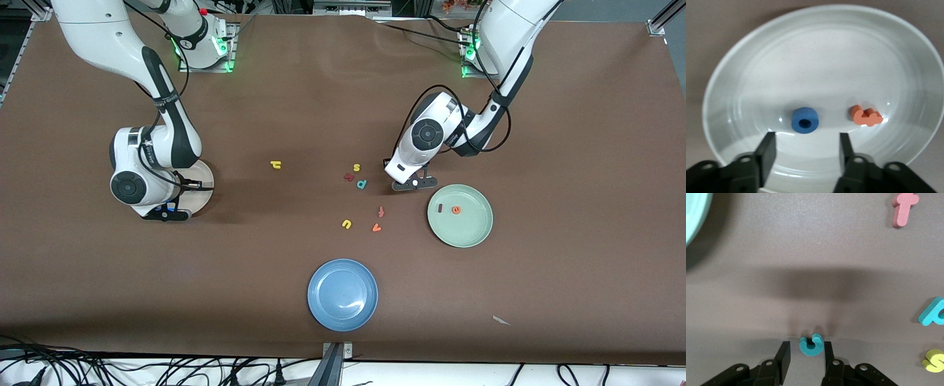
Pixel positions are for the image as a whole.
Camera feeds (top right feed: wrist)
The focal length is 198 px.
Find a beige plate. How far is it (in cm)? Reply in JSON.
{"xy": [825, 50], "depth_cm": 15.6}
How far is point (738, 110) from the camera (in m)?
0.17
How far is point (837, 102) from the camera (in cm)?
18.1
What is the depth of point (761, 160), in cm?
12.0
